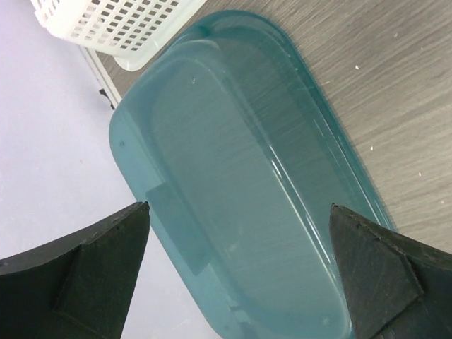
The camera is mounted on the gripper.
Robot self-check: advance 13cm in gripper direction; still short of the basket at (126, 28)? yes
Horizontal alignment with the basket requires moving which way, left or right? left
